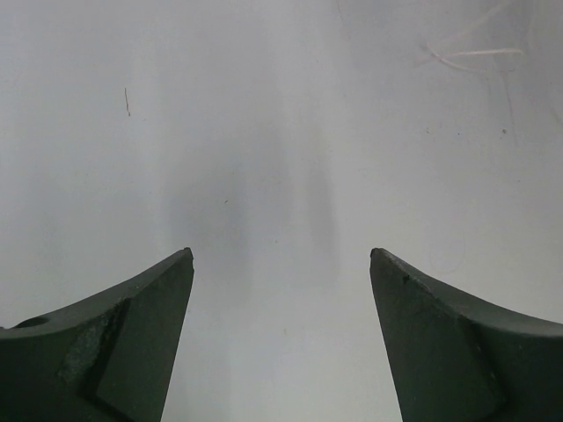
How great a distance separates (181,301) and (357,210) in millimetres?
204

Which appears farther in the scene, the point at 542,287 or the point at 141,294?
the point at 542,287

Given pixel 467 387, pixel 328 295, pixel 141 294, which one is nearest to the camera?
pixel 467 387

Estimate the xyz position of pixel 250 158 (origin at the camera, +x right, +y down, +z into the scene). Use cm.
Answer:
(-2.9, -4.7, 30.4)

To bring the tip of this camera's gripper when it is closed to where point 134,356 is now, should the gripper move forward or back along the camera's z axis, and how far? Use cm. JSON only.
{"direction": "back", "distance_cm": 6.0}

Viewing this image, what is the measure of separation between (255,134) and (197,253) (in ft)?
0.385

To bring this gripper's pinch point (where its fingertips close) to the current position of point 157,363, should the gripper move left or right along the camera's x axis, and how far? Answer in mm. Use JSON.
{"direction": "left", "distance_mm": 37}

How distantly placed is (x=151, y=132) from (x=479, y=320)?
11.69 inches

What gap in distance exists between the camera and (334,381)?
0.984 ft

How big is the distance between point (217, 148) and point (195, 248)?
9.1 cm

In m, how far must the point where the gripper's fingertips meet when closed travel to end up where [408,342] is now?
0.065

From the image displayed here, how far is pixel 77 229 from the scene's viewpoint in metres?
0.301

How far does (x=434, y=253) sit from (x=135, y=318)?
274mm

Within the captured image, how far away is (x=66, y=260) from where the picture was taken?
30.1 centimetres

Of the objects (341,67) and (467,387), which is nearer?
(467,387)

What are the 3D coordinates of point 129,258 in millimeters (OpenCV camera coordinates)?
(-135, 41, 301)

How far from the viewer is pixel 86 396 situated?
0.070 metres

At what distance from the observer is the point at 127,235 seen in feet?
0.989

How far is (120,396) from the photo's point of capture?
0.083m

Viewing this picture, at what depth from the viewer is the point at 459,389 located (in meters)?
0.074

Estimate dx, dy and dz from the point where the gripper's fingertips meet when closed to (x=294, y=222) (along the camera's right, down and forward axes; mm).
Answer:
(12, -8, 153)

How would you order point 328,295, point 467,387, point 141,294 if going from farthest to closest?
point 328,295 → point 141,294 → point 467,387

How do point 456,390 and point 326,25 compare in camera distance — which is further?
point 326,25

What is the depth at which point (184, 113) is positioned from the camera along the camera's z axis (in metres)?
0.304

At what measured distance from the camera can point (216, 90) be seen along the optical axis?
30.5 centimetres

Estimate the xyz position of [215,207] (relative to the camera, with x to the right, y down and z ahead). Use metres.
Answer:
(-0.059, -0.003, 0.303)

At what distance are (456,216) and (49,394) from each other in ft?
1.029
